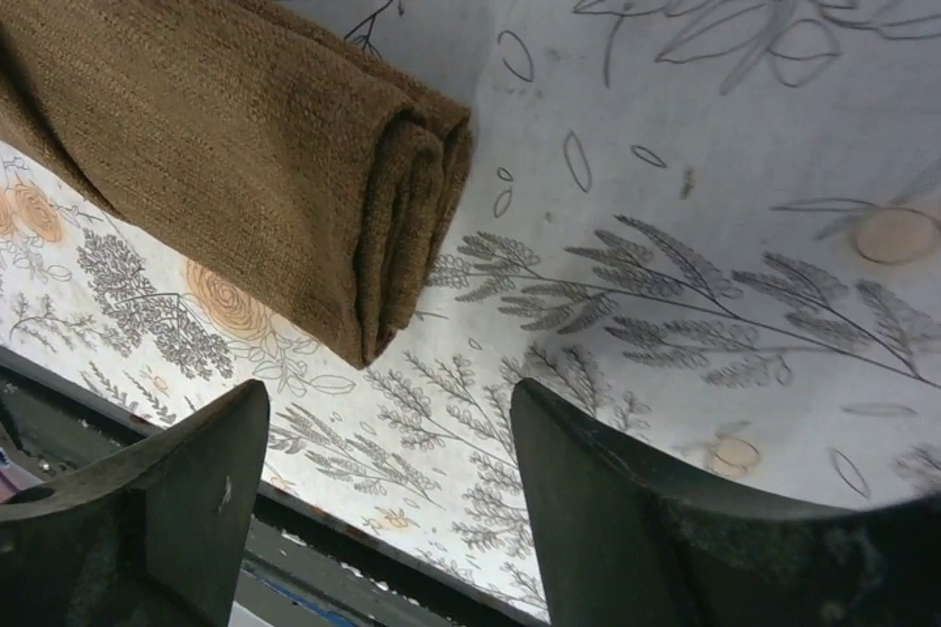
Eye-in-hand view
the brown napkin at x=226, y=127 distance from fingertips - 8 cm
